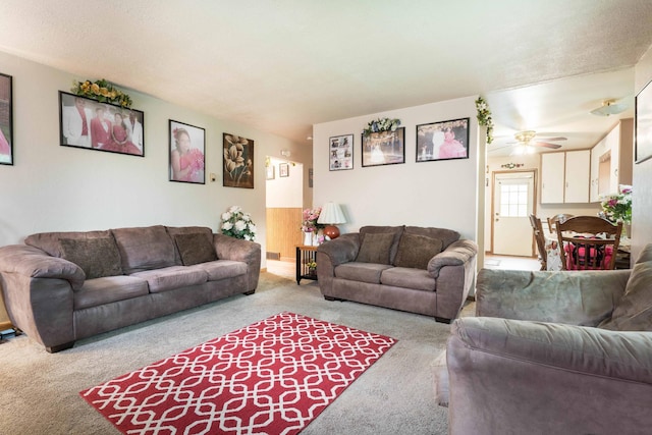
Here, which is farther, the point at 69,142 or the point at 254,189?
the point at 254,189

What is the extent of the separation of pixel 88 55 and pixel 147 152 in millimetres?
1287

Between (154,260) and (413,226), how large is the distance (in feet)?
10.5

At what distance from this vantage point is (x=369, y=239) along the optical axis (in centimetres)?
418

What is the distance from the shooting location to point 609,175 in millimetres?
5203

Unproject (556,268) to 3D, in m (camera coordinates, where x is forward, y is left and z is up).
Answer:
(3.80, -2.81, -0.62)

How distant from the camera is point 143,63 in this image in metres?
2.95

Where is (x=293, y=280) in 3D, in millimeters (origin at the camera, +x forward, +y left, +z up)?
(4953, 509, -1002)

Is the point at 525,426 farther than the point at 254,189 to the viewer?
No

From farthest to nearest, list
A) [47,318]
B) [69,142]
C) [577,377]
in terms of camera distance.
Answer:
1. [69,142]
2. [47,318]
3. [577,377]

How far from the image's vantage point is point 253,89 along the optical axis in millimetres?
3611

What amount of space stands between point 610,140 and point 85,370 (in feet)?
24.0

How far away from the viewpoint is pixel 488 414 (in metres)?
0.96

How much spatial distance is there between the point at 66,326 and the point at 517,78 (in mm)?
4735

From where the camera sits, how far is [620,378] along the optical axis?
2.69 feet

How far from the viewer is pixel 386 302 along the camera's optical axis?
3.45 m

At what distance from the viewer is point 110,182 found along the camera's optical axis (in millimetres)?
3564

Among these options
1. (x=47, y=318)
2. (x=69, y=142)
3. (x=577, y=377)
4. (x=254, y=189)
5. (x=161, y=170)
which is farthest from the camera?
(x=254, y=189)

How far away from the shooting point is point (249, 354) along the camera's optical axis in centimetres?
237

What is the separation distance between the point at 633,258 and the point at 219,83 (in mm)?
4487

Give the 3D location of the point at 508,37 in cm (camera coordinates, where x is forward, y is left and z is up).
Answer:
(248, -146, 143)

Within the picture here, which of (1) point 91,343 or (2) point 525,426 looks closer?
(2) point 525,426

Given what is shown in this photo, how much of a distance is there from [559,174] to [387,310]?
570 cm
